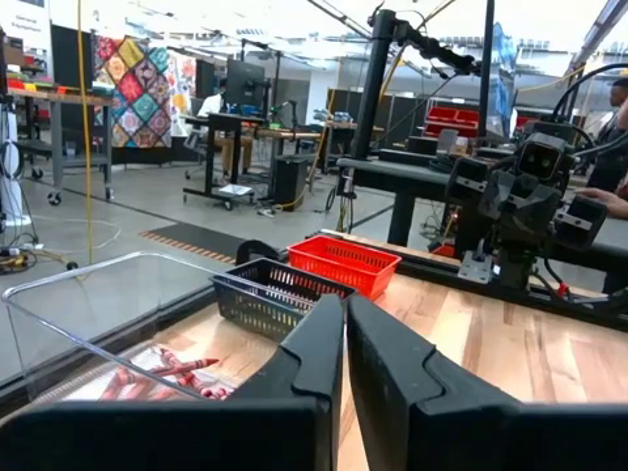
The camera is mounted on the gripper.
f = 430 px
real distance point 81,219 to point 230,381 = 12.1 ft.
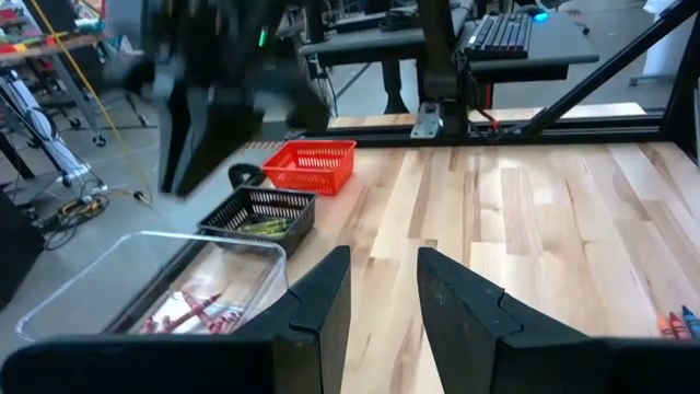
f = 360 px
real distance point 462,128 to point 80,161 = 11.9 ft.
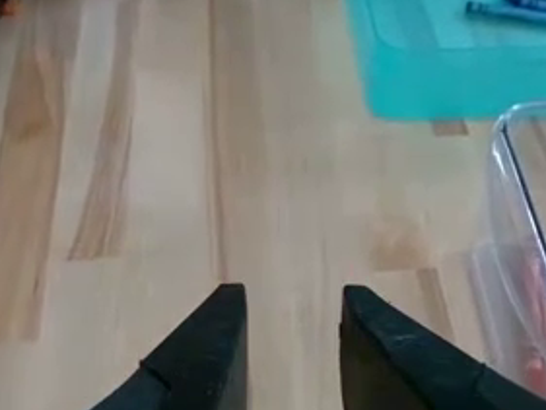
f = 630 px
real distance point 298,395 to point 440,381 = 0.8 ft.
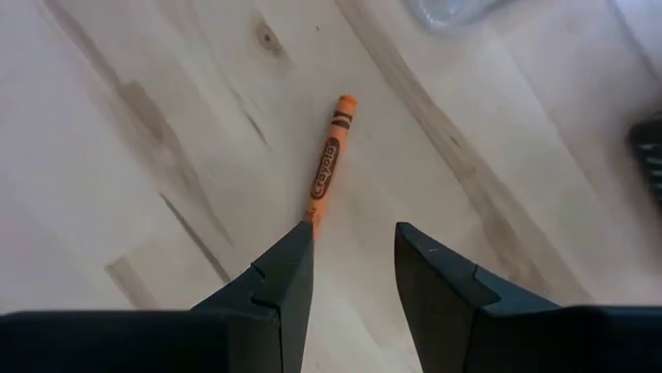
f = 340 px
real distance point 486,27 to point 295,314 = 0.5 ft.
